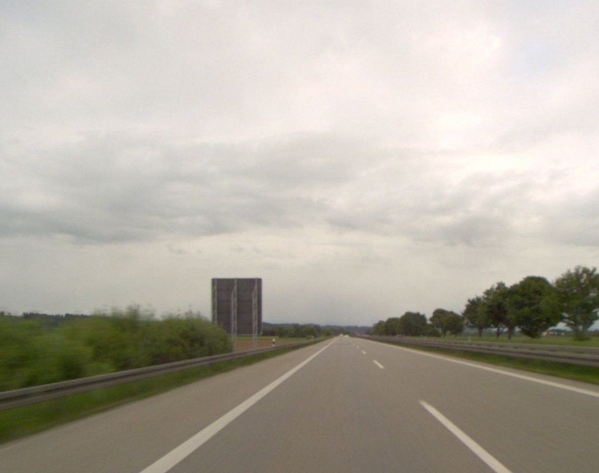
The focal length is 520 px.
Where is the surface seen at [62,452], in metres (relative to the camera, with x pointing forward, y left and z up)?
(7.72, 3.59, -3.27)

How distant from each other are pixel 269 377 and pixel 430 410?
34.3 ft

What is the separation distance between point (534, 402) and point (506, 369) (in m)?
8.66

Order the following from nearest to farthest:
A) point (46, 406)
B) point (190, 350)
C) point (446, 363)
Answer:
1. point (46, 406)
2. point (446, 363)
3. point (190, 350)

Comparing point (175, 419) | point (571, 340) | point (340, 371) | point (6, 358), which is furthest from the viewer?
point (571, 340)

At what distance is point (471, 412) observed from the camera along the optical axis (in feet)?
31.2

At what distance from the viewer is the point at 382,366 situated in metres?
22.8

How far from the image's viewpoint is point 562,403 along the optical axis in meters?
10.2

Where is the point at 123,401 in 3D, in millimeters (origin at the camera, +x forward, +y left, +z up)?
(12773, 4358, -4115)

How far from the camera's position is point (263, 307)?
45.6 meters

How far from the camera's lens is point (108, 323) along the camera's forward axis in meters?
24.0

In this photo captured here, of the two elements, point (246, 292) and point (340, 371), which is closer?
point (340, 371)

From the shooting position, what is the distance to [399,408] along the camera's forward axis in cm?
1042

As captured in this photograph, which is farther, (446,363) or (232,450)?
(446,363)

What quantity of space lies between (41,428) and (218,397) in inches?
204

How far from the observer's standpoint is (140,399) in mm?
13439

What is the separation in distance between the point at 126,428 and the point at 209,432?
1948 millimetres

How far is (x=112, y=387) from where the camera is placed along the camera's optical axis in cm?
1251

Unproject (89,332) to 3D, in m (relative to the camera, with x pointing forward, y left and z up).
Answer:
(21.87, 8.61, -4.04)

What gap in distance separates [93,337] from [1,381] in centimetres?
771

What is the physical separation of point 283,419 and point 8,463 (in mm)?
4569

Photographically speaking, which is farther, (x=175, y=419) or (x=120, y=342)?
(x=120, y=342)

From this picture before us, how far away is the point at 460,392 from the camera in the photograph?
12716mm
